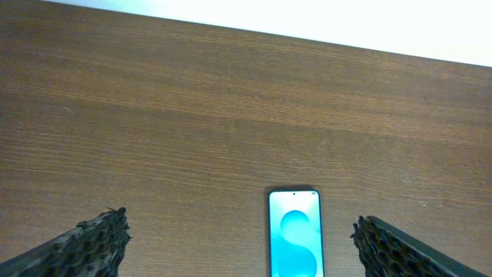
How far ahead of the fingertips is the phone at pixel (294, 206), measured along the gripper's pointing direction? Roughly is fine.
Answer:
Measured along the approach axis, the fingertips are short of the phone by 8 inches.
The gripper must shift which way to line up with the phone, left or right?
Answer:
From the hand's current position, the phone is to the right.
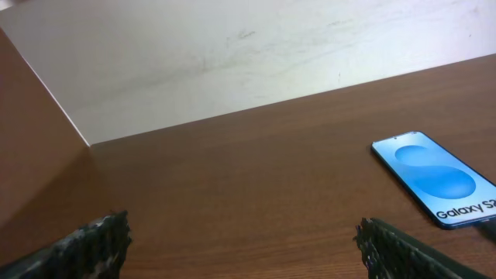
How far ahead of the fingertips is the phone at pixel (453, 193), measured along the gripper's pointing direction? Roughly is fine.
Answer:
Measured along the approach axis, the fingertips are short of the phone by 6 inches.
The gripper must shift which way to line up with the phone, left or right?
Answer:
From the hand's current position, the phone is to the right.
